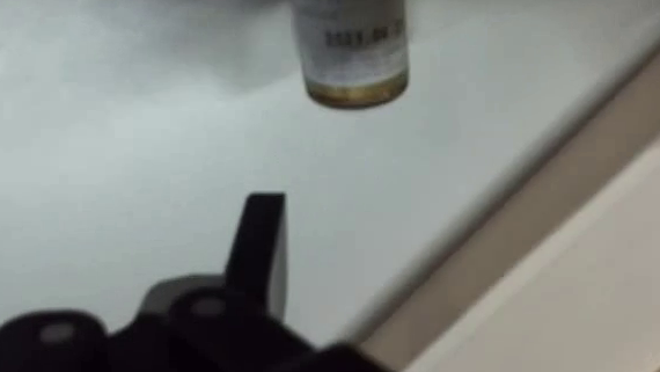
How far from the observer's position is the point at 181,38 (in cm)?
19.3

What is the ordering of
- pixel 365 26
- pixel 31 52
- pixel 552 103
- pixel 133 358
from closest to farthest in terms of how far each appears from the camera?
pixel 133 358, pixel 365 26, pixel 31 52, pixel 552 103

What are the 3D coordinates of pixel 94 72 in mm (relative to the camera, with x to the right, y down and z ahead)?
(-54, -26, 196)

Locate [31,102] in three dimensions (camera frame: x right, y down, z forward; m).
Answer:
(-0.069, -0.019, 0.198)

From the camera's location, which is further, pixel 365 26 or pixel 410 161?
pixel 410 161

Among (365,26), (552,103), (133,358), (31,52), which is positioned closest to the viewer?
(133,358)

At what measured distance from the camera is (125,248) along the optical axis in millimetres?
223

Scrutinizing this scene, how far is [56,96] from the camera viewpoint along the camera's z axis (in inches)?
7.79

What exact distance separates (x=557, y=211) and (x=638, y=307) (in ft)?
0.181

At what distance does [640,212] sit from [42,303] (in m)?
0.162

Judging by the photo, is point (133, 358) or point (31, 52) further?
point (31, 52)

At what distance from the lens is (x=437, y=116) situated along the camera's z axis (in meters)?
0.212

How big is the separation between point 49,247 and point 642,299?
0.164m

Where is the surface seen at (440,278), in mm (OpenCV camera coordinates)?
(30, 25, 235)

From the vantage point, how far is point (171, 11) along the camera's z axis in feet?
0.623

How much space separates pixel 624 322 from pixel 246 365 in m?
0.175

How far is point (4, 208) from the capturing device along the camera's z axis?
21.3 cm

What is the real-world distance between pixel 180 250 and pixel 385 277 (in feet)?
0.184

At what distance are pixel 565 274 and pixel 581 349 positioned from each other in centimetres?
2.9

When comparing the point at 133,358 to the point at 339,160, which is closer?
the point at 133,358

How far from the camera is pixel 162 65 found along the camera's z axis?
0.196m

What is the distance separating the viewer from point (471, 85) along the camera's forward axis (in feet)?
0.684

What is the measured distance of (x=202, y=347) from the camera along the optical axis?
0.357 feet
